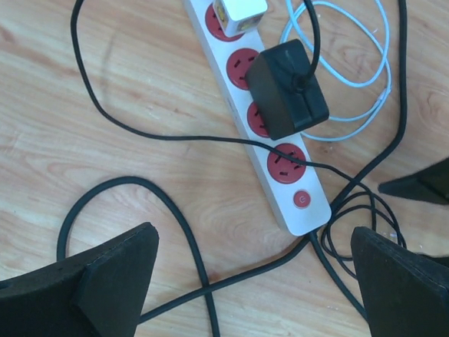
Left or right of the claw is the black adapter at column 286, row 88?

right

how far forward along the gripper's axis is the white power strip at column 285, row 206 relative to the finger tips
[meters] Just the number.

0.098

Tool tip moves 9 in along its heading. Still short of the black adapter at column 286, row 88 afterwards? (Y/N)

N

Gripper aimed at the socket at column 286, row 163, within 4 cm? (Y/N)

N

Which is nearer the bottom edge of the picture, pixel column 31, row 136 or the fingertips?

the fingertips

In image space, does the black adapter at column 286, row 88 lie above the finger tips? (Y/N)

Y

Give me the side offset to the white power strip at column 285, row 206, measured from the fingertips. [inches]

1.0 right

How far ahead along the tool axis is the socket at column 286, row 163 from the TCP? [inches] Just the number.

5.0

